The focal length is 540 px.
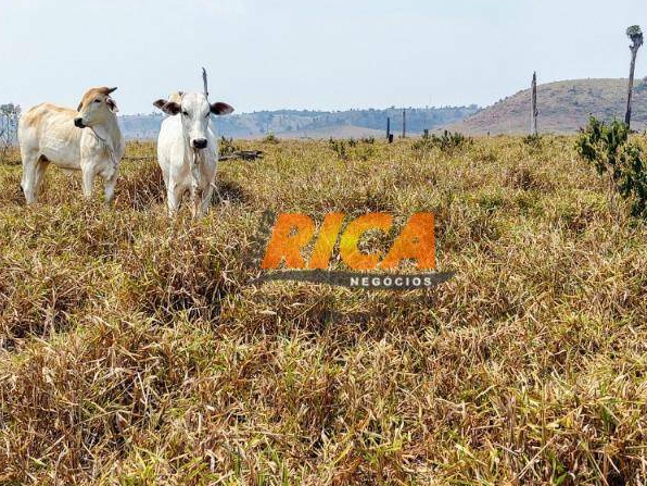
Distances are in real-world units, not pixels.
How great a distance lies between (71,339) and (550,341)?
317 centimetres

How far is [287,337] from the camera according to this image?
3.82 meters

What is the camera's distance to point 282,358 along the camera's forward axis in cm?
347

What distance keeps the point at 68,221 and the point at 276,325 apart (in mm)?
3010

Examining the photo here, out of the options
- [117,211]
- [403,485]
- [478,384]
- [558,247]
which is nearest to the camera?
[403,485]

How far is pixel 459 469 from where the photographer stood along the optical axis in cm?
256

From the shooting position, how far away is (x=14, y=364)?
3.29 metres

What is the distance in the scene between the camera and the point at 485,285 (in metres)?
4.38

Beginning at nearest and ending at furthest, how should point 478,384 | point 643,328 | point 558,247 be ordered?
point 478,384 → point 643,328 → point 558,247

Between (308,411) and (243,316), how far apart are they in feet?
3.41

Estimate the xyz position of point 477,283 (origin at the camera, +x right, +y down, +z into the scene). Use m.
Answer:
(1.26, 0.33, 4.45)

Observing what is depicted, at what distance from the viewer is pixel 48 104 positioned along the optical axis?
846cm

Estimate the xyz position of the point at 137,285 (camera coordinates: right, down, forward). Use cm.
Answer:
(-141, 32, 405)

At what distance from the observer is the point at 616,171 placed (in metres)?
6.79

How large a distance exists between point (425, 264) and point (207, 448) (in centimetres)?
283

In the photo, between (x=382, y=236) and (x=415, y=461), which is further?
(x=382, y=236)

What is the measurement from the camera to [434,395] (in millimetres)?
3280

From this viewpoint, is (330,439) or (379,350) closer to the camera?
(330,439)

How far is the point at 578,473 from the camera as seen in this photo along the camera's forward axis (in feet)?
7.61

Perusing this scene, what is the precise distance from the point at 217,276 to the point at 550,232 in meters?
3.26

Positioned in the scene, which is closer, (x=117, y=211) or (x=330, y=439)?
(x=330, y=439)

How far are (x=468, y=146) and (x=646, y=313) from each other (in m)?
10.6

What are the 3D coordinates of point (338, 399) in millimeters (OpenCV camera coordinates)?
(85, 932, 3239)
